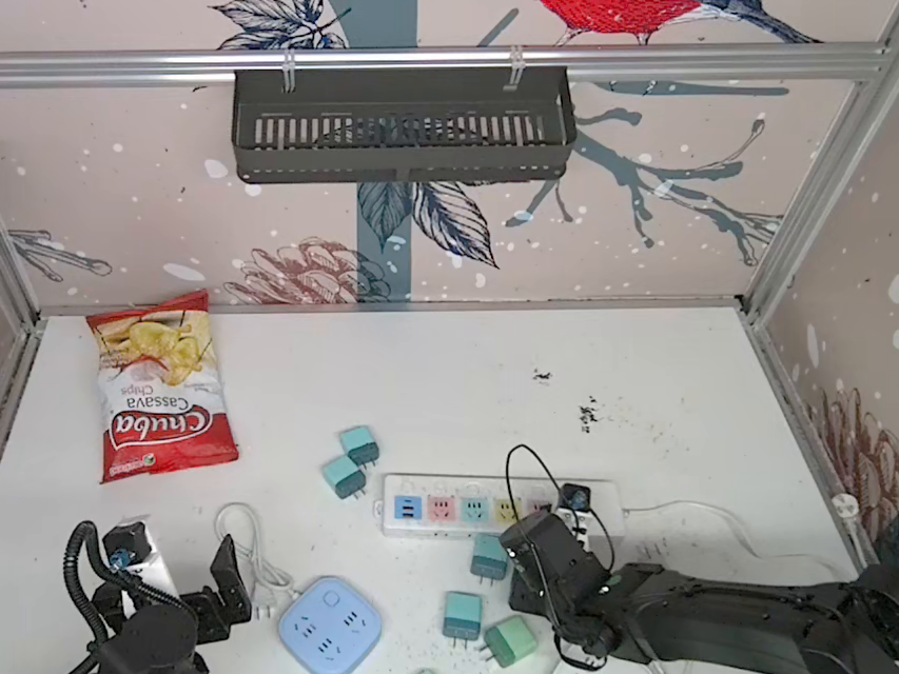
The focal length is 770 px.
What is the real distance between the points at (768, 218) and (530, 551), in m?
0.737
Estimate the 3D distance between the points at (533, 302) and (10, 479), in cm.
84.4
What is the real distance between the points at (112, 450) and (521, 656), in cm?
58.1
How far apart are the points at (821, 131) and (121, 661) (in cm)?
108.1
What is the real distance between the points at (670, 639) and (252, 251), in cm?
82.7
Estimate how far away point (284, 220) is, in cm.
115.4
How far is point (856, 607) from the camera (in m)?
0.503
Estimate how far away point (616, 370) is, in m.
1.154
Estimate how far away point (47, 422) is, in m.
1.102
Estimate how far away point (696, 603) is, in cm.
60.6
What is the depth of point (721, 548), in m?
0.955
